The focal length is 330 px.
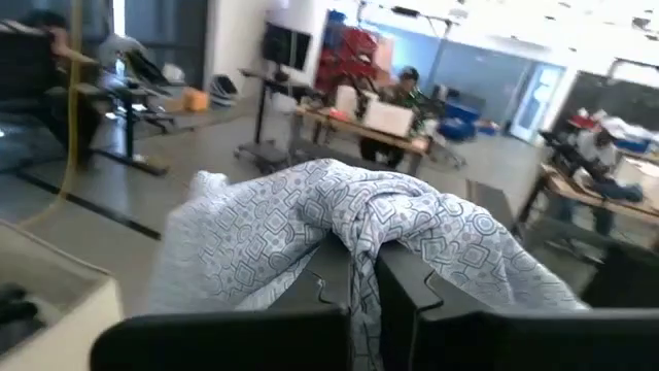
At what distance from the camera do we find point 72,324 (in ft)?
1.589

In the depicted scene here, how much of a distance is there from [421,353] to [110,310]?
2.151 feet

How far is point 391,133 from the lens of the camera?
9.226ft

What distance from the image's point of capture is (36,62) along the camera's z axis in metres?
1.980

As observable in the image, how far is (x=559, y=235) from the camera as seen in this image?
2.987m

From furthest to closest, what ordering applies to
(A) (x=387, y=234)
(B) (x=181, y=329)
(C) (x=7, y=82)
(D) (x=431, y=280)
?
(C) (x=7, y=82) > (A) (x=387, y=234) > (D) (x=431, y=280) > (B) (x=181, y=329)

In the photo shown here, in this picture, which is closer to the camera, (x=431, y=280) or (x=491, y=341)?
(x=491, y=341)

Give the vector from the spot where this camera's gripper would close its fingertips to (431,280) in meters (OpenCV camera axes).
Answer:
(0.010, 0.001, -0.038)

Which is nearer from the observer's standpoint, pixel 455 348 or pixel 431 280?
pixel 455 348

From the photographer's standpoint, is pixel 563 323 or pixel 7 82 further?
pixel 7 82

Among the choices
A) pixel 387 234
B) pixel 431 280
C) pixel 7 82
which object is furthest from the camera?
pixel 7 82

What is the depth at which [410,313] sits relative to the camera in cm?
6.3

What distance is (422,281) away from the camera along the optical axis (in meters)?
0.070

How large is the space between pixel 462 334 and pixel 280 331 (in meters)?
0.024

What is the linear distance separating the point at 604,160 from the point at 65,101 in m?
4.006

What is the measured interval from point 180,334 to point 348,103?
303.7 centimetres

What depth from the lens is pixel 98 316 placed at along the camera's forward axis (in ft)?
1.739

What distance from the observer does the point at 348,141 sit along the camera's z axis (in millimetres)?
3790

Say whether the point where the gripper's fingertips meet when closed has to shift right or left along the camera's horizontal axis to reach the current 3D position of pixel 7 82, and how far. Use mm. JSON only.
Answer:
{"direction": "left", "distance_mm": 1891}

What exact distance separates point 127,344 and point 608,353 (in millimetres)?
53

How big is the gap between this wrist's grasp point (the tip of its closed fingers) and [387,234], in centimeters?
1.4

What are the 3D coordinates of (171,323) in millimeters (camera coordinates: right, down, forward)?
(-18, 14, 35)

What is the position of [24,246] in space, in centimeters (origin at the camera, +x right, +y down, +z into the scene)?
(-57.2, 10.9, 60.7)

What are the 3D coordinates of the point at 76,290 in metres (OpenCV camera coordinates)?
(-0.471, 0.187, 0.602)

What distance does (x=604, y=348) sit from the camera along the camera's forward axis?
37mm

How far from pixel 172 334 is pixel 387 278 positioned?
0.167 ft
